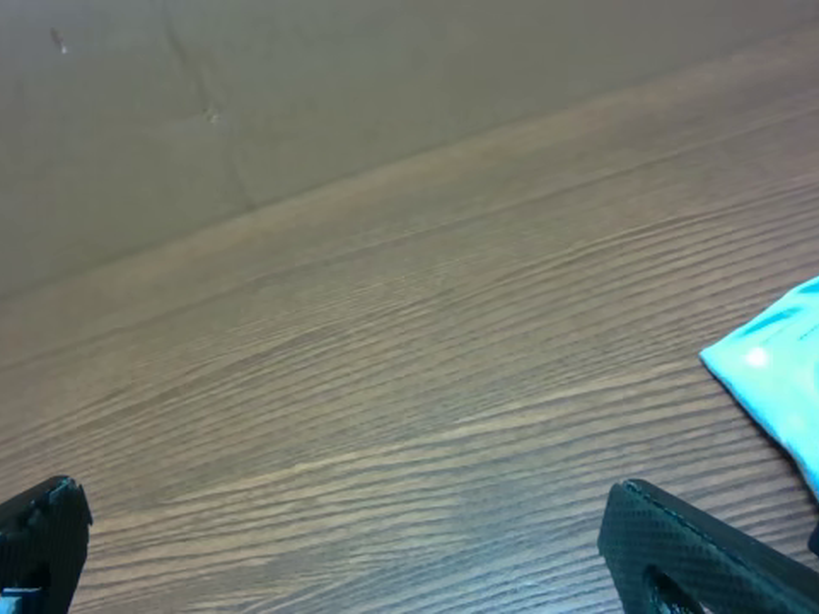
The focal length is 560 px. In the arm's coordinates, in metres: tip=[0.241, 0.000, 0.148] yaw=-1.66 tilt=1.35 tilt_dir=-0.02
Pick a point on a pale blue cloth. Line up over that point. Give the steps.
Pale blue cloth: at (811, 369)
Where the gripper would land: below the image
Offset right in the image ≈ 0.171 m
Offset up in the image ≈ 0.124 m
Image right, in the arm's axes = (cos(yaw), sin(yaw)) = (cos(-1.66), sin(-1.66)) = (-0.089, -0.996)
Image up, in the arm's axes = (-sin(yaw), cos(yaw)) = (0.996, -0.089)
Move = offset right × image right + offset up × image up = 0.171 × (-0.089, -0.996) + 0.124 × (0.996, -0.089) = (0.108, -0.181) m
Target = tip + move = (0.241, 0.000) + (0.108, -0.181) = (0.349, -0.181) m
Length of the move = √(0.108² + (-0.181)²) = 0.211 m
Lined up before the move (within 0.02 m)? 0.211 ≥ 0.02, so no
